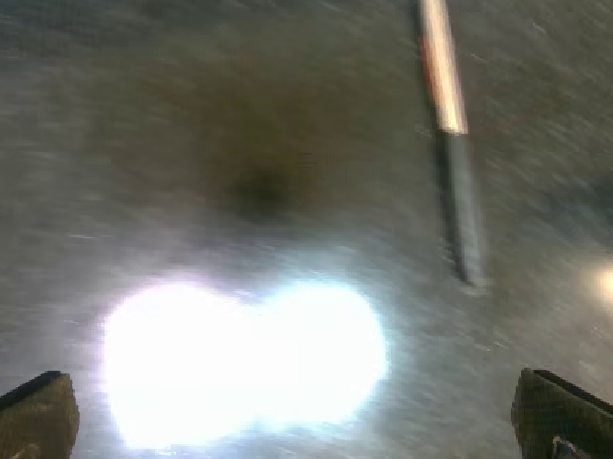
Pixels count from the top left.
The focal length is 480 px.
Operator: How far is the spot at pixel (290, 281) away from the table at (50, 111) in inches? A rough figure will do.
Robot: about 6 inches
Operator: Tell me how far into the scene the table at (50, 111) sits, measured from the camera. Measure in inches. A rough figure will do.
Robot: about 9 inches
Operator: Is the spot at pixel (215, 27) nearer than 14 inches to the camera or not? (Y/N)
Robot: Y
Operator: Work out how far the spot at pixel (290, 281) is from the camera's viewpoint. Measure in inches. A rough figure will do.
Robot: about 10 inches
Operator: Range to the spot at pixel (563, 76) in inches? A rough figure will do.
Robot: about 10 inches
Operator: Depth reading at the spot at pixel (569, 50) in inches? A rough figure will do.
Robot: about 10 inches
